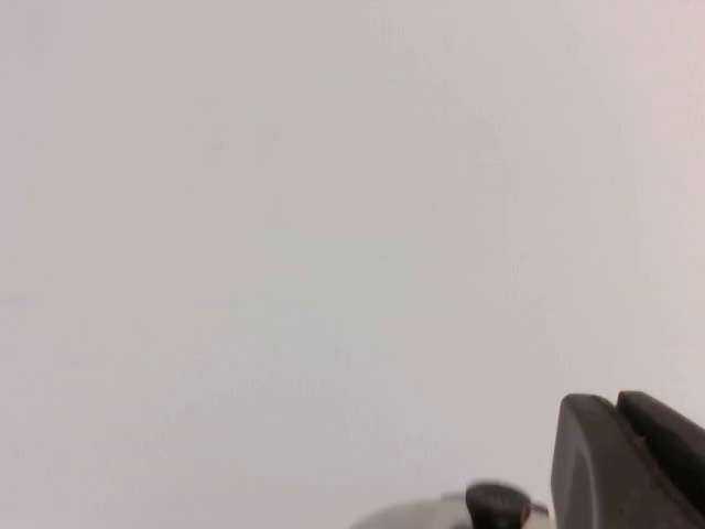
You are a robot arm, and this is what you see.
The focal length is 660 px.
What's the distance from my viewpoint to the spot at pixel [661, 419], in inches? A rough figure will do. 4 in.
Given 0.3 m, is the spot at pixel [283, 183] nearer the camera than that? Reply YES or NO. NO.
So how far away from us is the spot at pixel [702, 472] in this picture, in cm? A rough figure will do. 9 cm.
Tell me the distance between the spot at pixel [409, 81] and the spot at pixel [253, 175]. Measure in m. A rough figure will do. 0.13 m.
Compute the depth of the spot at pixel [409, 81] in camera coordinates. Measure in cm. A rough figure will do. 46 cm.
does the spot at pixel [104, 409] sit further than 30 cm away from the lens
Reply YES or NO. YES.
